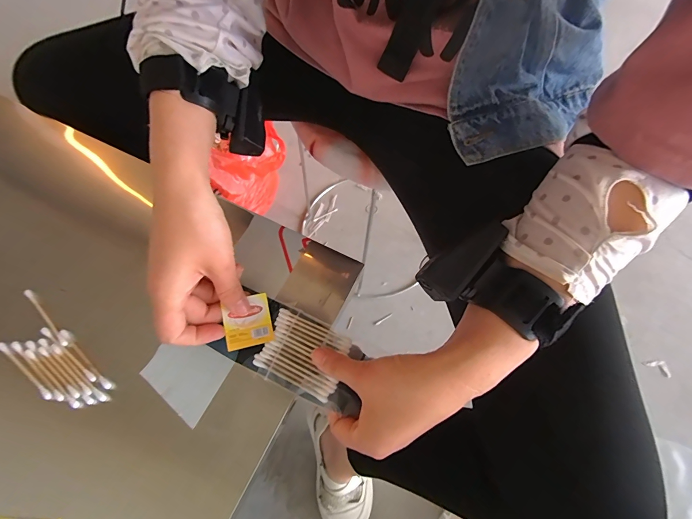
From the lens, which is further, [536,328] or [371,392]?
[371,392]

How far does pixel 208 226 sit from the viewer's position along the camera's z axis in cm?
24.0

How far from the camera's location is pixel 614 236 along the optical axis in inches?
7.98

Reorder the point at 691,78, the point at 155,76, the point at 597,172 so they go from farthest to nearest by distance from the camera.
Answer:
the point at 155,76, the point at 597,172, the point at 691,78

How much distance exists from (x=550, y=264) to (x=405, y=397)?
0.415 feet

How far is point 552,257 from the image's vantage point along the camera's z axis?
0.703ft

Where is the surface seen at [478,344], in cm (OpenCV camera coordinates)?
(8.4, 5.4, 21.3)

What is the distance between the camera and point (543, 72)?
293mm

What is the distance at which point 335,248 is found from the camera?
0.817 metres

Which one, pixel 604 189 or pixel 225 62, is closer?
pixel 604 189

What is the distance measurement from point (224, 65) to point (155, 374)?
0.825 feet

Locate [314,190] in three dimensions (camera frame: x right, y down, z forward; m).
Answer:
(-0.083, -0.181, 0.881)

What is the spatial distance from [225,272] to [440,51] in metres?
0.248

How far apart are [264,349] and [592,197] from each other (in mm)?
266

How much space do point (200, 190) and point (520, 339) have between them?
23.7cm

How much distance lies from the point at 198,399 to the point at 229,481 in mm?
67

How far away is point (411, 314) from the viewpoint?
0.766 meters

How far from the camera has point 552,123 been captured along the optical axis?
0.959 feet

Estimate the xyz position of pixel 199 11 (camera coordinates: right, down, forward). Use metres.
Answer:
(-0.098, -0.167, 0.225)

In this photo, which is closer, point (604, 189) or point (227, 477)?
point (604, 189)

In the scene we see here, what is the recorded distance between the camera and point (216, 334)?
27.6 cm

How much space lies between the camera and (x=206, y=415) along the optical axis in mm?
271

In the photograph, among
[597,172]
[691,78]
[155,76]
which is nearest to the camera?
[691,78]
